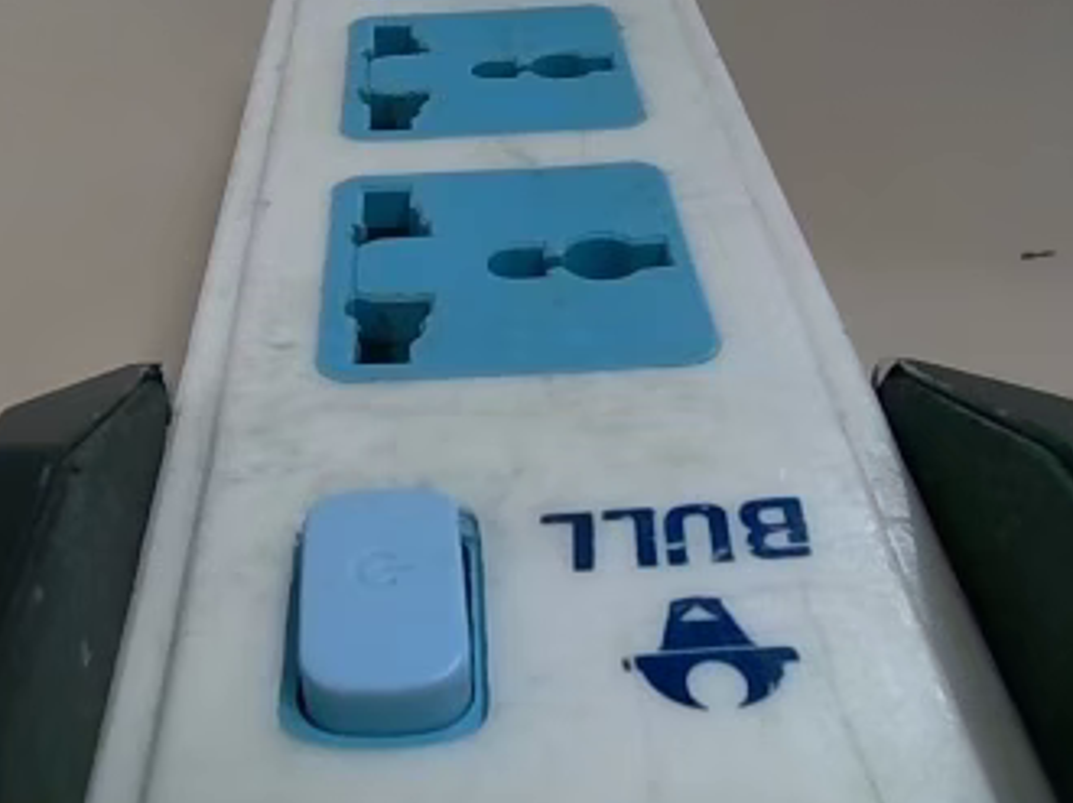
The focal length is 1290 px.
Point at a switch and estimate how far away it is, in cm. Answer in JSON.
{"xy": [385, 645], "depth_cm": 7.6}
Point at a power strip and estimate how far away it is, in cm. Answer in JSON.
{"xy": [560, 716], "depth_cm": 7.6}
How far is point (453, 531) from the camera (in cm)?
8.4
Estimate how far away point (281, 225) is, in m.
0.131
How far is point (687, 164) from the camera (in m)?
0.133
